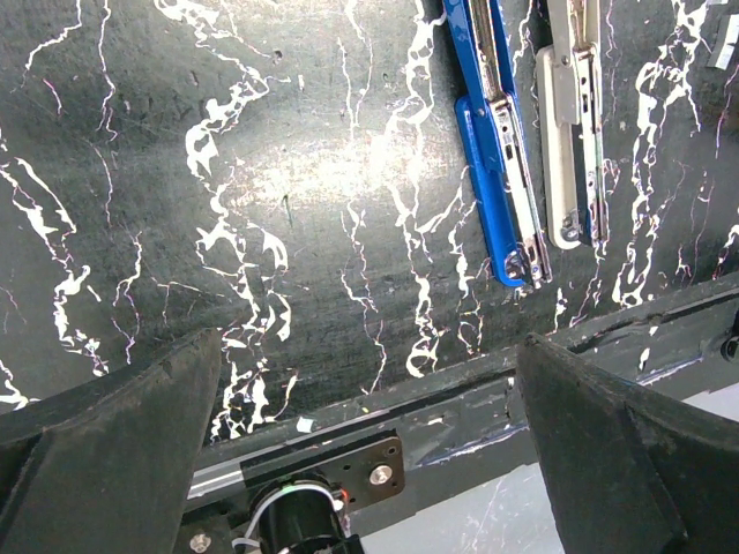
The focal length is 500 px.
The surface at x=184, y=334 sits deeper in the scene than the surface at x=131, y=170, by 0.049 meters.
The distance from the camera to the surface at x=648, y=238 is 0.437 meters.
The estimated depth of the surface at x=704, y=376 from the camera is 0.563 meters.
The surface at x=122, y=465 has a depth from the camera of 0.093 meters.
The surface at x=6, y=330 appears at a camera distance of 0.277 meters.
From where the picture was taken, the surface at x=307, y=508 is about 0.365 meters away.
